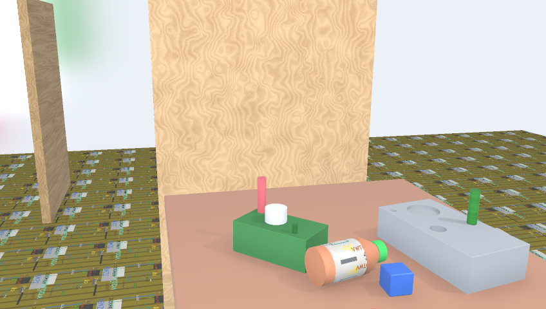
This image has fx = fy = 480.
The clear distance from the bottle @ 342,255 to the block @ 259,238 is 0.6 cm.
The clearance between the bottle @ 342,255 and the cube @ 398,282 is 1.4 cm.
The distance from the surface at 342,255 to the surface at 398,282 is 7.6 cm.
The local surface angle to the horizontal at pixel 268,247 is 90 deg.
